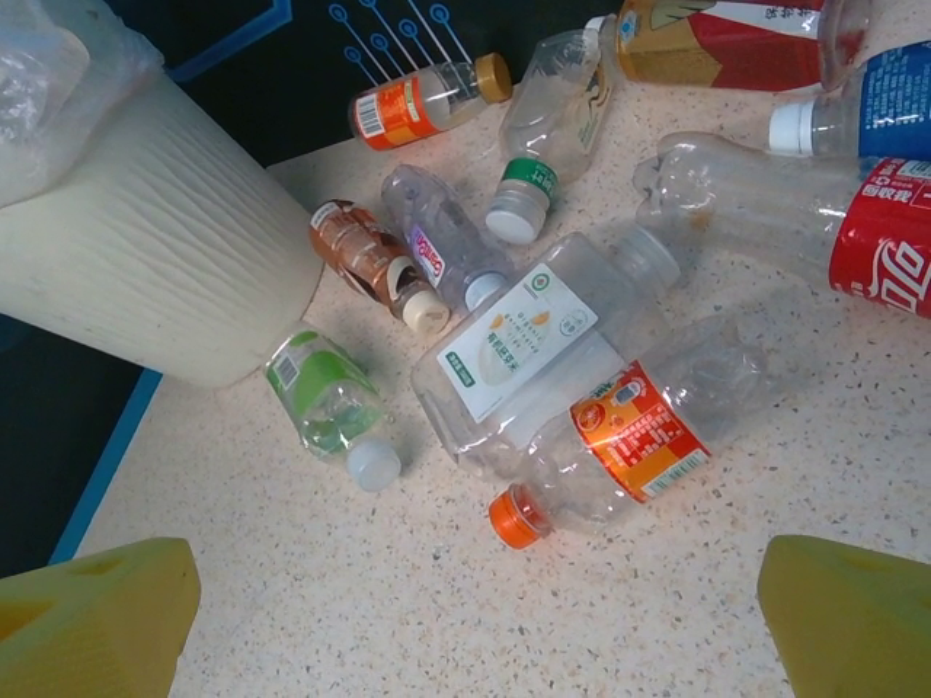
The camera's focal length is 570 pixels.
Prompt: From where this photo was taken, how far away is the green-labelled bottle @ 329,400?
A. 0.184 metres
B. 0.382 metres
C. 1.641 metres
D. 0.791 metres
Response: B

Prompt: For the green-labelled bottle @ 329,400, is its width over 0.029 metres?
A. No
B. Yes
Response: B

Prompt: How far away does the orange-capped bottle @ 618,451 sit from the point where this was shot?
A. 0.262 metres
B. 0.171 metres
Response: A

